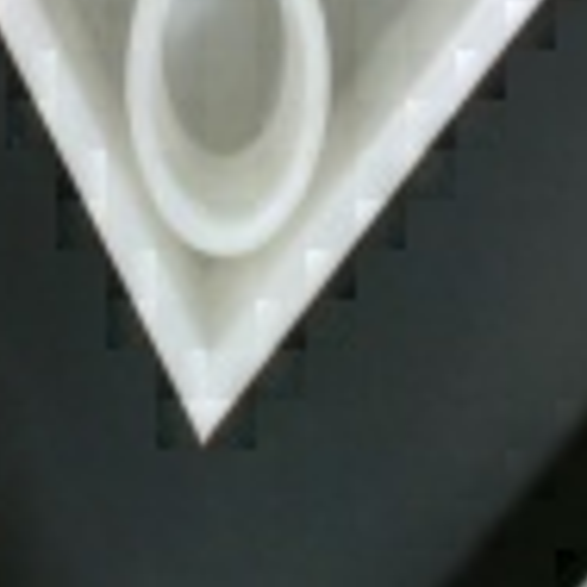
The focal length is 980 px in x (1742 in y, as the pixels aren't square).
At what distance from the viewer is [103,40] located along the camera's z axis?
7.24 inches

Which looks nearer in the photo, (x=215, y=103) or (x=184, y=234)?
(x=184, y=234)

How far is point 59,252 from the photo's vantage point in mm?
190

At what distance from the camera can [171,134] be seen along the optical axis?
174 millimetres

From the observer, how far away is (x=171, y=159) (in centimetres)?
16.9

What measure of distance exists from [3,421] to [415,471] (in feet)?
0.28

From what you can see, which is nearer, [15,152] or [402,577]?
[15,152]

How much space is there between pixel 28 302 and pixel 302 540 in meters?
0.06

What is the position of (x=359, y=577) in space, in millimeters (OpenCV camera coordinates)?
(14, 34, 211)

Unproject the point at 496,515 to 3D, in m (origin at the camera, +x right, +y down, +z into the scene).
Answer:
(0.042, 0.026, 0.212)

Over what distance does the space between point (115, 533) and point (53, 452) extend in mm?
16

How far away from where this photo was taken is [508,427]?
209mm

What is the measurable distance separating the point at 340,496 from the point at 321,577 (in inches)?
0.43

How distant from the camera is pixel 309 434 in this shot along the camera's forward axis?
0.668 ft

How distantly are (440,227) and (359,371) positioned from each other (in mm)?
23

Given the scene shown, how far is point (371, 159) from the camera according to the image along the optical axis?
16.5 cm

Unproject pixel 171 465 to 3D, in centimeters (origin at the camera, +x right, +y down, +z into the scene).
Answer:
(-2.5, 2.0, 20.1)

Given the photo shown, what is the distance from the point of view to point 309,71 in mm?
164

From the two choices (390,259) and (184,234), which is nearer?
(184,234)

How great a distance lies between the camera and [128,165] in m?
0.17

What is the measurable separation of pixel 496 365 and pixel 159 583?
0.243ft
